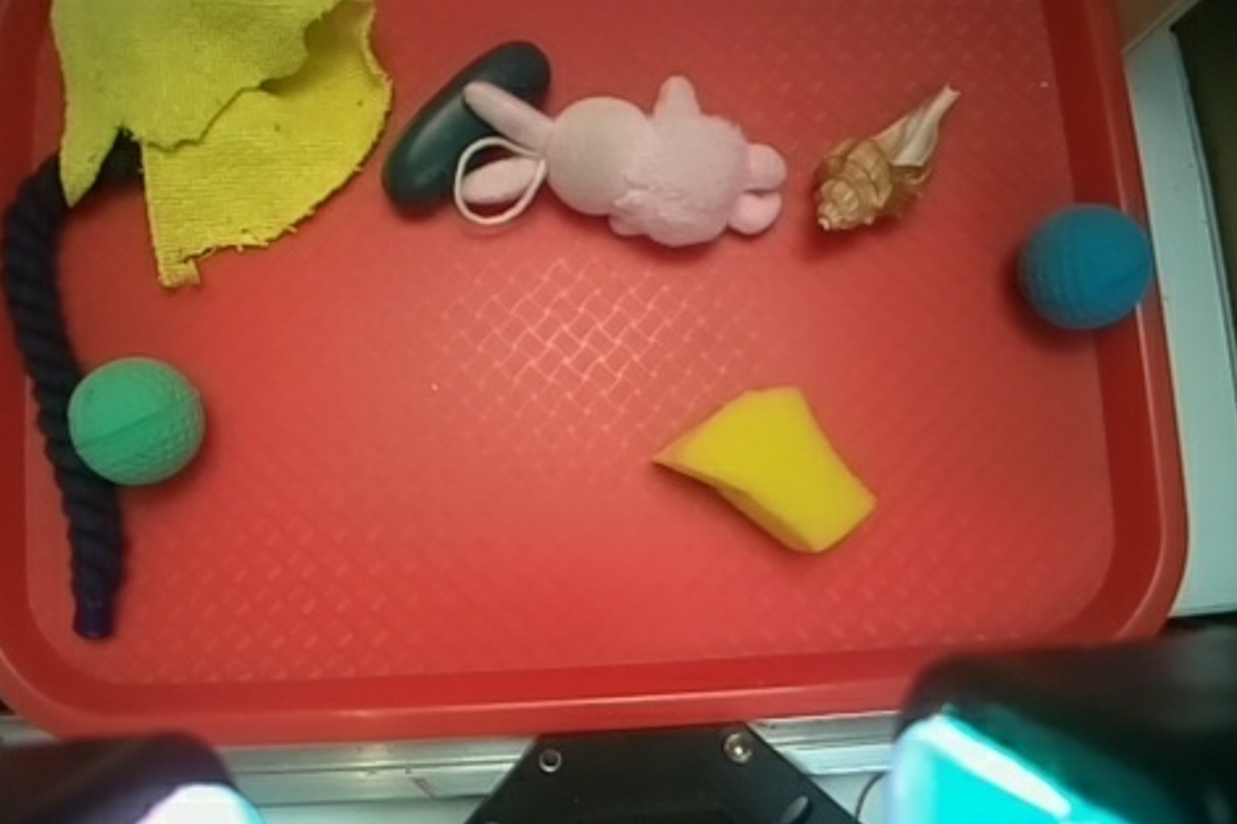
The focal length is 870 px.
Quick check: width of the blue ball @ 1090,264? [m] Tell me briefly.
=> To fit around the blue ball @ 1090,264, the fingers should spread 0.041 meters.
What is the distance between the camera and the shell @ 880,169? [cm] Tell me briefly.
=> The shell @ 880,169 appears at a camera distance of 26.5 centimeters.
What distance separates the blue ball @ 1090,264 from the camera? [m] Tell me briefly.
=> The blue ball @ 1090,264 is at a depth of 0.263 meters.
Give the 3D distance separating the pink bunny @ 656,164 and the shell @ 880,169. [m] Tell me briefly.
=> The pink bunny @ 656,164 and the shell @ 880,169 sit about 0.070 meters from each other.
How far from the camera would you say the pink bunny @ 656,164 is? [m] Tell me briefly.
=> From where the picture was taken, the pink bunny @ 656,164 is about 0.263 meters away.
